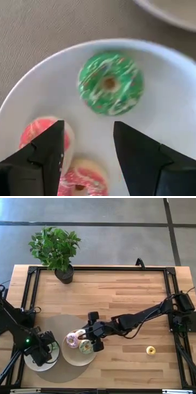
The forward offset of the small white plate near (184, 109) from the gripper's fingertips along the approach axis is 3.7cm.
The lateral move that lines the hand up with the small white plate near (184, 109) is 7.9cm right.
